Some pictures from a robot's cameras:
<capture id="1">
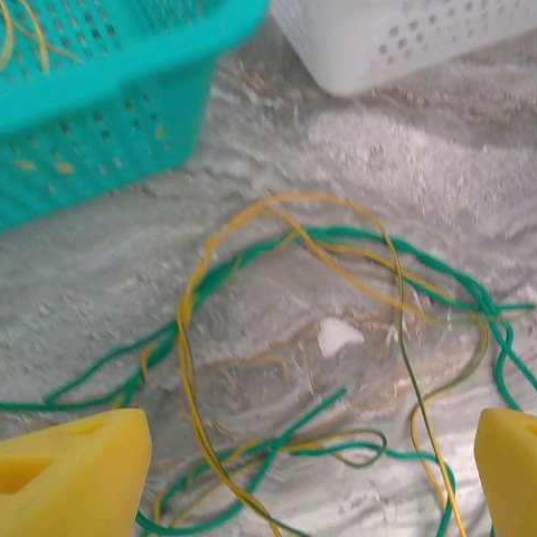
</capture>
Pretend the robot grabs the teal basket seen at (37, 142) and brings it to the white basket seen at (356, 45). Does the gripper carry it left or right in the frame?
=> Right
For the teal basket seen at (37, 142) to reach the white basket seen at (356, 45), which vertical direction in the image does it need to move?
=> Up
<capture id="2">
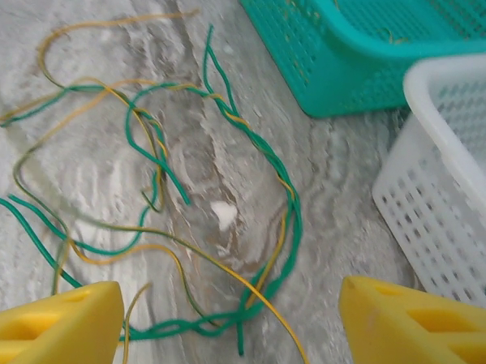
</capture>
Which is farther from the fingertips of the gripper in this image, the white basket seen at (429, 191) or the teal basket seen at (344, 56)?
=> The teal basket
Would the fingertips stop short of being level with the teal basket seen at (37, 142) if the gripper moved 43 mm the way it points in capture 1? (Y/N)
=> Y
